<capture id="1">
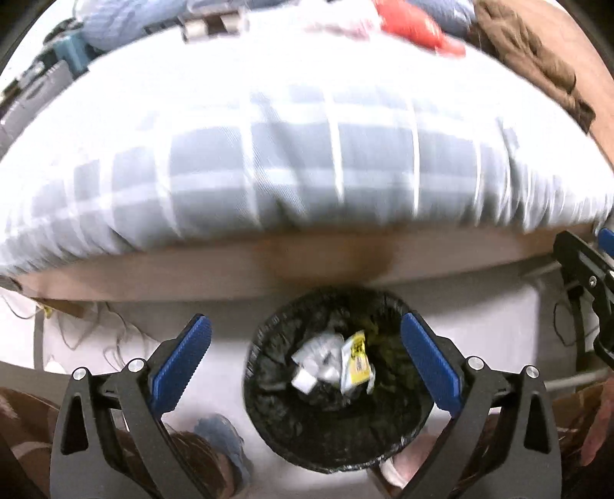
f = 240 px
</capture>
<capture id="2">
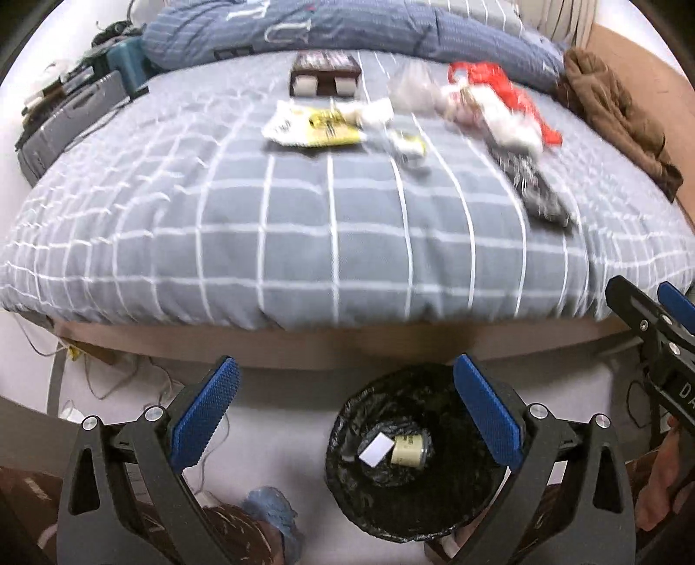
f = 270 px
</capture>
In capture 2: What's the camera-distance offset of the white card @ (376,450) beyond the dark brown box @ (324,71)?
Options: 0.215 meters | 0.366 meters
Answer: 0.215 meters
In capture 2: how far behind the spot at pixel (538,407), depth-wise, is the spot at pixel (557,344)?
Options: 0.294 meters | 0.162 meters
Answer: 0.294 meters
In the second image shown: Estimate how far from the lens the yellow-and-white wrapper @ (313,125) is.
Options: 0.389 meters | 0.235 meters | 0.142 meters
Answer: 0.235 meters
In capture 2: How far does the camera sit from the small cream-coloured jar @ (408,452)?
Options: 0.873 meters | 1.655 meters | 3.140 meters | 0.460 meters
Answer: 0.460 meters
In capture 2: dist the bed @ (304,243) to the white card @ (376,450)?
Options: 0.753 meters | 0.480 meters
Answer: 0.480 meters
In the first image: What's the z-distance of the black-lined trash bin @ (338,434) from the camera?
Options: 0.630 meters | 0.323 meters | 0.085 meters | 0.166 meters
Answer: 0.323 meters
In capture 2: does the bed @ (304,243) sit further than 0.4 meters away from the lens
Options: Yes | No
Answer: No
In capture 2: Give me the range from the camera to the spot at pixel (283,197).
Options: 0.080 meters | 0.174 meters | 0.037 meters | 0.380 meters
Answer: 0.174 meters
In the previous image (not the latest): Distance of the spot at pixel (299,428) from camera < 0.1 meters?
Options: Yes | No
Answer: No
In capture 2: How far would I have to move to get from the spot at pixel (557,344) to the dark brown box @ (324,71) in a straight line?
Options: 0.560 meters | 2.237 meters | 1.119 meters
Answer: 0.560 meters
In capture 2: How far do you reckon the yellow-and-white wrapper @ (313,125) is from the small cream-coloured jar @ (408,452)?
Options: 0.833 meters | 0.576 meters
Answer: 0.576 meters
